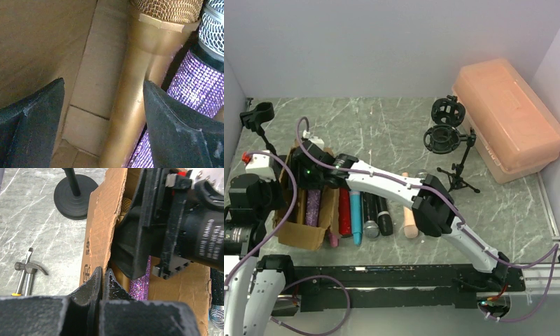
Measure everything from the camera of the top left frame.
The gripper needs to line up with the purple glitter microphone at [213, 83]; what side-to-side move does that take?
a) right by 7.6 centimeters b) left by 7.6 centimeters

a

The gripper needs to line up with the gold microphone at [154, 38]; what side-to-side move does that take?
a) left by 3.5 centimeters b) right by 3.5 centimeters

b

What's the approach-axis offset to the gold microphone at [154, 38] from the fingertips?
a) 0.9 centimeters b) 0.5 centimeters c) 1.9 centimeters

c

